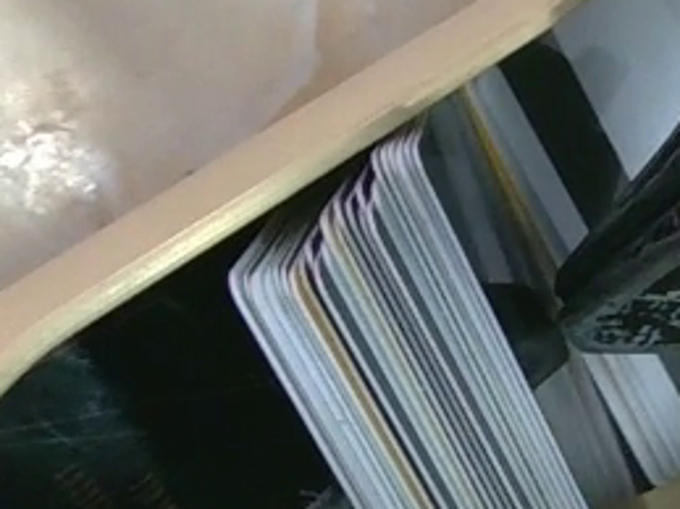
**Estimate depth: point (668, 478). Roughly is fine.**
0.21 m

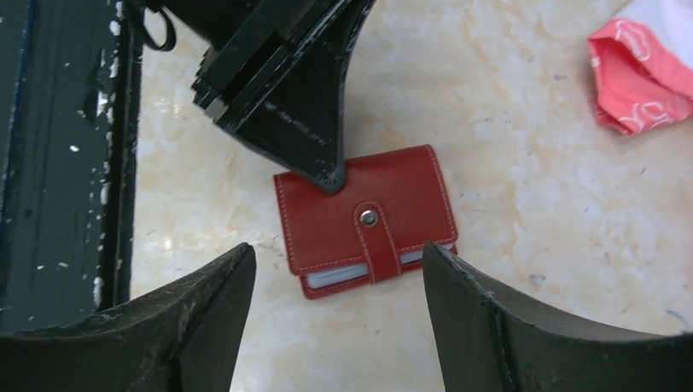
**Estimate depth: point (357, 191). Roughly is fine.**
0.23 m

